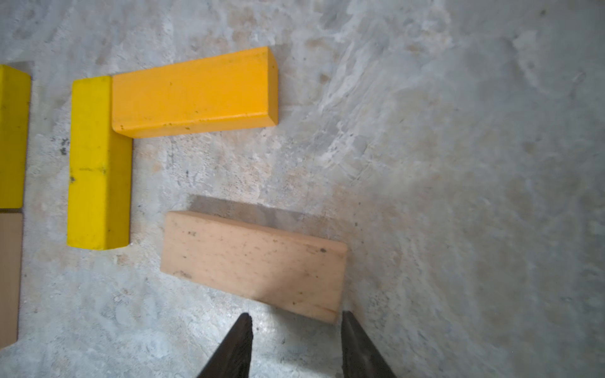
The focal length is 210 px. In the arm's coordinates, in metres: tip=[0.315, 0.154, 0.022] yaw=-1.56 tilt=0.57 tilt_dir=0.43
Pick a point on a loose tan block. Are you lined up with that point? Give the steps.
Loose tan block: at (255, 261)
Where the gripper would land: (300, 309)
Offset right in the image ≈ -0.018 m
Offset up in the image ≈ 0.024 m
Image right, in the arm's axes = (cos(yaw), sin(yaw)) = (cos(-1.56), sin(-1.56)) = (0.011, -1.000)
Image up, in the arm's axes = (-sin(yaw), cos(yaw)) = (1.000, 0.011)
Move = offset right · image right + offset up · image up = -0.018 · (0.011, -1.000) + 0.024 · (1.000, 0.011) = (0.024, 0.018) m
New position = tip + move = (0.315, 0.154) + (0.024, 0.018) = (0.339, 0.172) m
Length of the move = √(0.024² + 0.018²) = 0.030 m
Lined up (within 0.02 m)? 0.030 ≥ 0.02, so no
